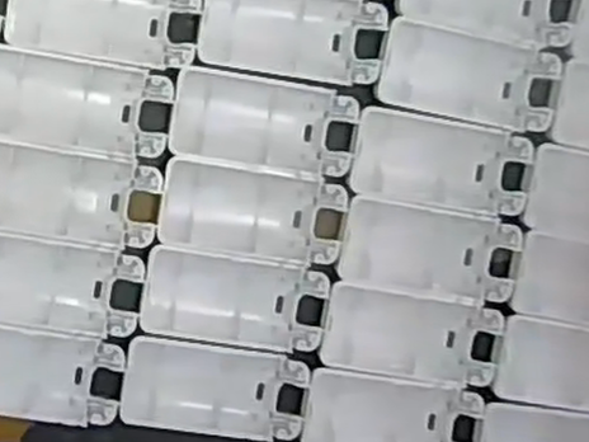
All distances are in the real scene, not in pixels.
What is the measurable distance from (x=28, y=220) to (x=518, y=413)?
275mm

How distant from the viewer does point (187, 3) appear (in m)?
0.468

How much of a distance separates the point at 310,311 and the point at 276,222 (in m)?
0.049

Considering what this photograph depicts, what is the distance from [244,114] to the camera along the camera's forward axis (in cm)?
48.5

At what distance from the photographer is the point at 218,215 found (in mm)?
479

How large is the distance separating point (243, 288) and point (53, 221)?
0.340 ft

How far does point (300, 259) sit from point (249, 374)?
6.6cm

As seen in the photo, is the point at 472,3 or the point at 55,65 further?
the point at 472,3

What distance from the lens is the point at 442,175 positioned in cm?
51.3

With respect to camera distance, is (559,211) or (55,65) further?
(559,211)

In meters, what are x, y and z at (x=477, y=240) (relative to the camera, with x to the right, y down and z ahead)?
(0.094, 0.011, 0.528)

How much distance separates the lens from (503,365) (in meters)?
0.524

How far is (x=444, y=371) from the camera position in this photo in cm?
51.9

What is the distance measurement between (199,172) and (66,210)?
7.0cm

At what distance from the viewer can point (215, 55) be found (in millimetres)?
473

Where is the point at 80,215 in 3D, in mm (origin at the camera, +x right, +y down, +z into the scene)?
(-107, -3, 463)

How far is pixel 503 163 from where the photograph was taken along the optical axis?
52.1cm

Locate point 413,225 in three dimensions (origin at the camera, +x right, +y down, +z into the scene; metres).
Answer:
(0.059, 0.002, 0.514)

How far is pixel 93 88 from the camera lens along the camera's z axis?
46.4 centimetres

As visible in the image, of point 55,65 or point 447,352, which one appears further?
point 447,352

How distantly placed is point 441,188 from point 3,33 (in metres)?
0.237
